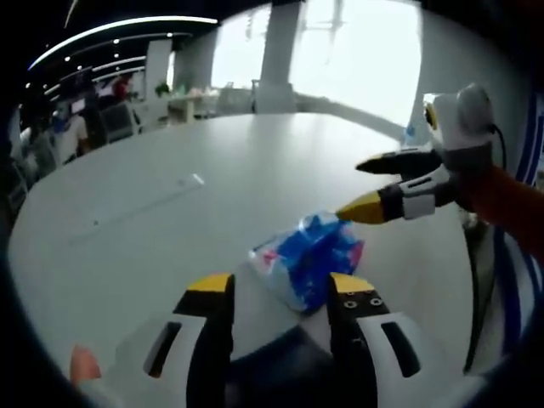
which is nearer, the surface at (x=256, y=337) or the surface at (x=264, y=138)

surface at (x=256, y=337)

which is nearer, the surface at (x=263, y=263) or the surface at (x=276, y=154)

surface at (x=263, y=263)

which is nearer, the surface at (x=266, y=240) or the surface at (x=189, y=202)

surface at (x=266, y=240)

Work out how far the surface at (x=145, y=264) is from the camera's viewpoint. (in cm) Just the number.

17.1

